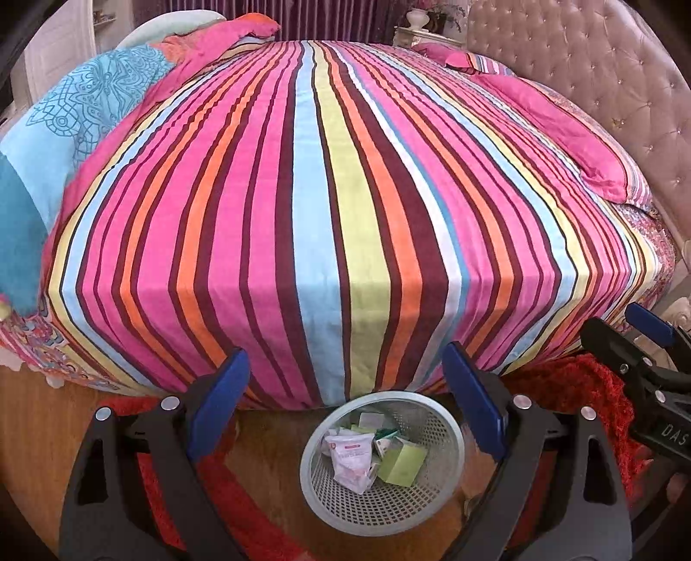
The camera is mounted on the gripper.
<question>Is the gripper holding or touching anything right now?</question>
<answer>No, the gripper's jaws are open and not holding anything.</answer>
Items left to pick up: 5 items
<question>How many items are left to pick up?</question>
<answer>There are 5 items left to pick up.</answer>
<question>Guess how far the point at (x=429, y=322) is from the lens. Answer in a sentence.</question>
<answer>It's roughly 217 mm from the lens.</answer>
<question>How far is the white crumpled wrapper at (x=352, y=453) from where the picture was taken? Tell me briefly.</question>
<answer>Estimated at 399 mm.</answer>
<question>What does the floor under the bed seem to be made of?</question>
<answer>Wood or wood-look laminate</answer>
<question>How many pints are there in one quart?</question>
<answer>Two pints</answer>
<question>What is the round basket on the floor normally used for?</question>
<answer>It is normally used for collecting rubbish.</answer>
